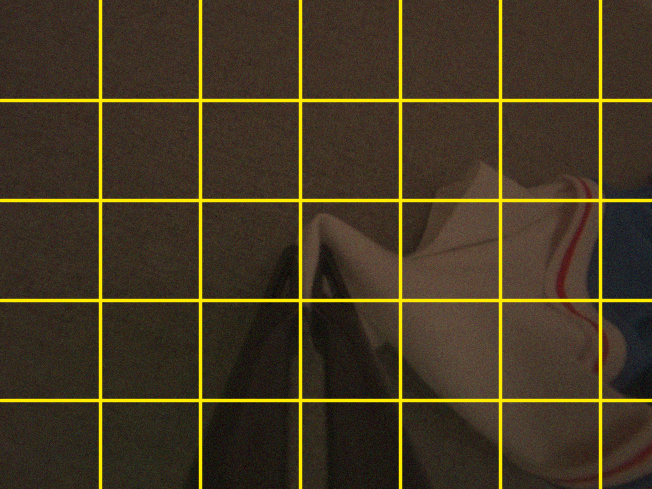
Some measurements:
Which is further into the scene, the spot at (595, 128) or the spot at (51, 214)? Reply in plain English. Between the spot at (595, 128) and the spot at (51, 214), the more distant from the lens is the spot at (595, 128).
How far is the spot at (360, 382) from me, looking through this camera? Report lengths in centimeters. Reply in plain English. The spot at (360, 382) sits 6.5 cm from the camera.
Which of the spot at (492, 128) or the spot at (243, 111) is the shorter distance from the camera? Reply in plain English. In the comparison between the spot at (492, 128) and the spot at (243, 111), the closer to the camera is the spot at (243, 111).
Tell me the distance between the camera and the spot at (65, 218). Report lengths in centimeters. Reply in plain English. The depth of the spot at (65, 218) is 9.6 cm.
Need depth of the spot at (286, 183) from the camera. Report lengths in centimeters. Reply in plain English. Seen from the camera, the spot at (286, 183) lies at a depth of 12.1 cm.
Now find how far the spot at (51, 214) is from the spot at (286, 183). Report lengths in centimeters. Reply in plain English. The distance from the spot at (286, 183) to the spot at (51, 214) is 7.8 cm.
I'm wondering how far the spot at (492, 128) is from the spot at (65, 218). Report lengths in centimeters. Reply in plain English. The real-world distance between the spot at (65, 218) and the spot at (492, 128) is approximately 17.5 cm.
